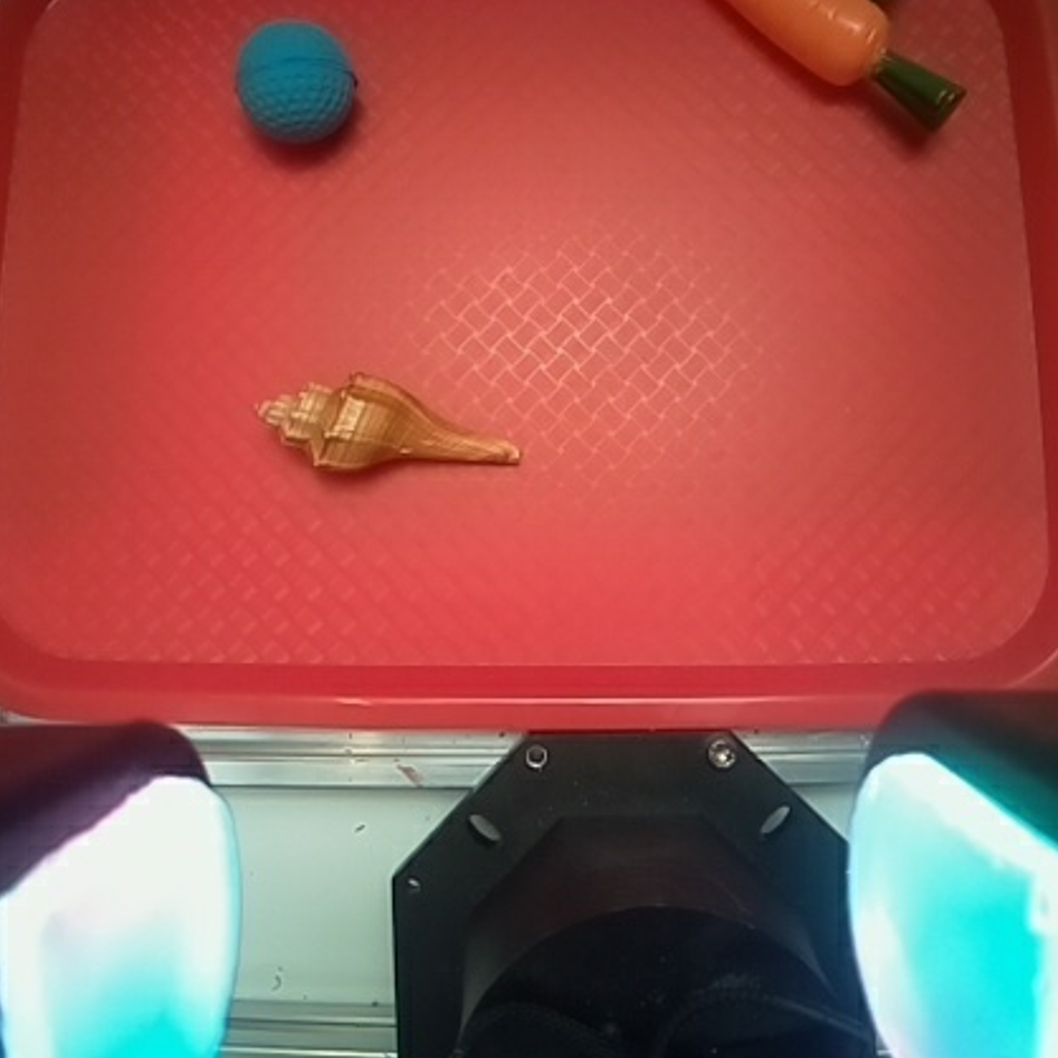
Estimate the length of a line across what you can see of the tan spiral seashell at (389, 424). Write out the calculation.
Real size ≈ 2.6 cm
Edge pixels: (387, 384), (391, 462)
Apparent size = √((391 - 387)² + (462 - 384)²) = 78 px
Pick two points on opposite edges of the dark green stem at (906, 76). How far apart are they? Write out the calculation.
Real size ≈ 3.0 cm
Edge pixels: (883, 58), (950, 111)
Apparent size = √((950 - 883)² + (111 - 58)²) = 85 px
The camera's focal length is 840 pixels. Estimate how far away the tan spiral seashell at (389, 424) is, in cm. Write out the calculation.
Depth = focal length · real size / apparent size = 840 · 2.6 / 78 = 28.0 cm
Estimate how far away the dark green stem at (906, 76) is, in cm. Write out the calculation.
Depth = focal length · real size / apparent size = 840 · 3.0 / 85 = 29.6 cm
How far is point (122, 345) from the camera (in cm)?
29.9
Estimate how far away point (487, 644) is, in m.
0.285
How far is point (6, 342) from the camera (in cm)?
30.1
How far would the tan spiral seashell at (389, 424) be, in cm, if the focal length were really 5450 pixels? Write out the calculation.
Depth = focal length · real size / apparent size = 5450 · 2.6 / 78 = 181.7 cm
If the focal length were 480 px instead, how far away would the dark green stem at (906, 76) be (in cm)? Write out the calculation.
Depth = focal length · real size / apparent size = 480 · 3.0 / 85 = 16.9 cm
